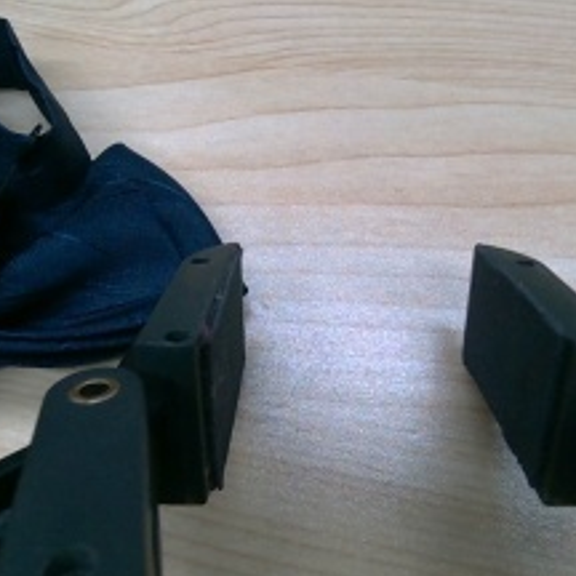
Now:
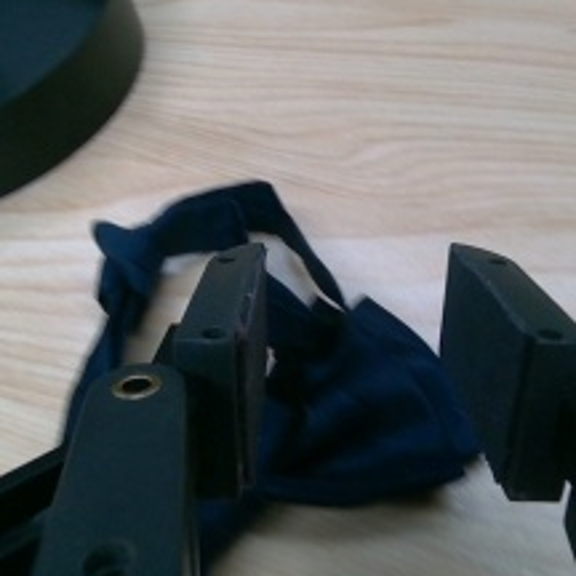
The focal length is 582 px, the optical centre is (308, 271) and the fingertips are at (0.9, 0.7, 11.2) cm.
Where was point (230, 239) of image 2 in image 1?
out of view
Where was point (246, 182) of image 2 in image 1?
out of view
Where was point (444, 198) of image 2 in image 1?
[218, 44]
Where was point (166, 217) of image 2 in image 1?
out of view
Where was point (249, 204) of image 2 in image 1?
out of view
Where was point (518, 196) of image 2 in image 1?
[299, 38]
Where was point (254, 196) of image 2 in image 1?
out of view
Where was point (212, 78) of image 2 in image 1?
out of view
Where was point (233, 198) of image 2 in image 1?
out of view
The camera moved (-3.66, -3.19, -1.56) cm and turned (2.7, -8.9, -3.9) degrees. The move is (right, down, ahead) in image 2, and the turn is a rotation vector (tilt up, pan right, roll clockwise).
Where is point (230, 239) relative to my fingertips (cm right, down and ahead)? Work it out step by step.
Same point in image 1: out of view, so can't triangulate
Estimated depth ≈ 17.1 cm
Right of the camera = (x - centre x) · depth / focal length = (230 - 308) · 17.1 / 582 = -2.3 cm
Down from the camera = (y - centre y) · depth / focal length = (239 - 271) · 17.1 / 582 = -0.9 cm
Offset = (right, down, depth) - fingertips = (-2.3, -0.9, 17.1) - (0.9, 0.7, 11.2) = (-3.2, -1.6, 5.9) cm
If I closed now, would that point be between the fingertips? no
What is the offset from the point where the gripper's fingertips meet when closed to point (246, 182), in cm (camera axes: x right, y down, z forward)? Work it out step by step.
Same point in image 1: out of view, so can't triangulate
Estimated depth ≈ 17.3 cm
Right of the camera = (x - centre x) · depth / focal length = (246 - 308) · 17.3 / 582 = -1.8 cm
Down from the camera = (y - centre y) · depth / focal length = (182 - 271) · 17.3 / 582 = -2.6 cm
Offset = (right, down, depth) - fingertips = (-1.8, -2.6, 17.3) - (0.9, 0.7, 11.2) = (-2.7, -3.3, 6.1) cm
If I closed now, would that point be between the fingertips? no
